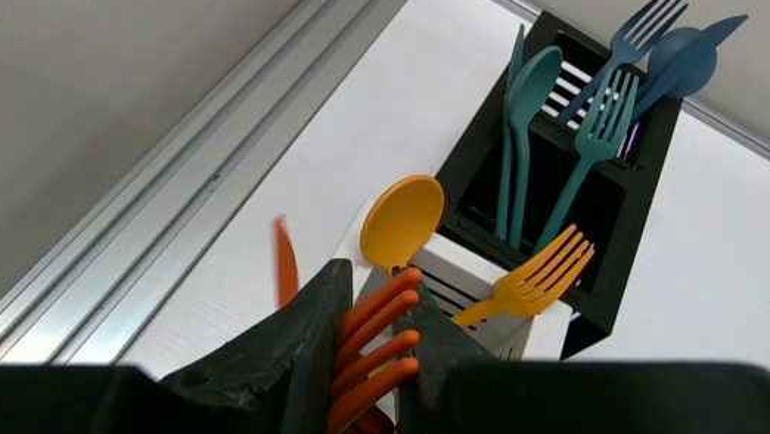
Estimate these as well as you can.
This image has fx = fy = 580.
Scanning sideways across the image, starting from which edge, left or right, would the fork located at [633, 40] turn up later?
left
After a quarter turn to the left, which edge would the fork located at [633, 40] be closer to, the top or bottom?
top
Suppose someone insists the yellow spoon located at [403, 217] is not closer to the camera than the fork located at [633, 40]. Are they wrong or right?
wrong
